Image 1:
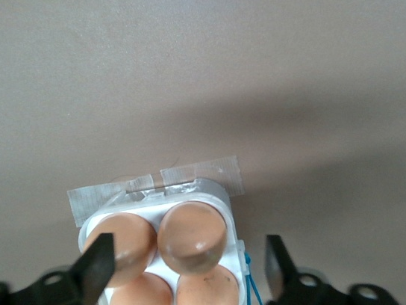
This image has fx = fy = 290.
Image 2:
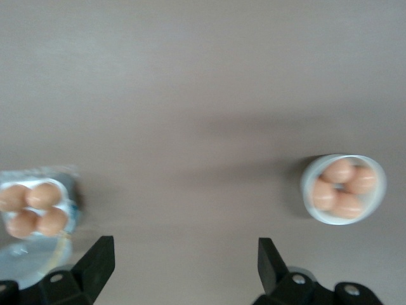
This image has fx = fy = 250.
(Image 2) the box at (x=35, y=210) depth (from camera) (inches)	16
